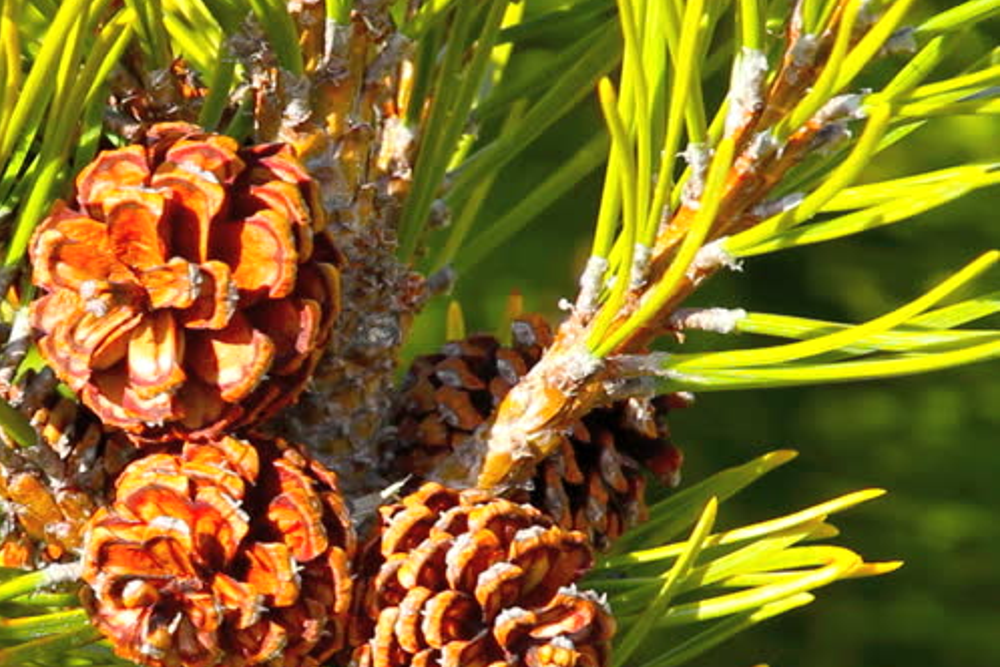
What is the depth value of the brown pine cone at x=185, y=284? Answer: Somewhere near 33.5 centimeters.
How far from point x=247, y=475 is the brown pine cone at x=185, y=284? Answer: I'd say 2.6 centimeters.
What is the depth value of point x=772, y=183? Answer: About 35.1 centimeters.
Determine whether point x=535, y=436 is positioned at a distance of less than 22 centimeters from the camera. Answer: nope
Along the viewing direction, how far away is point x=292, y=553? Answer: Roughly 34.0 centimeters.
Length of the straight line joining point x=292, y=553 and point x=535, y=436? Answer: ~3.9 centimeters
distance camera point x=247, y=475 Answer: I'd estimate 34.3 centimeters.
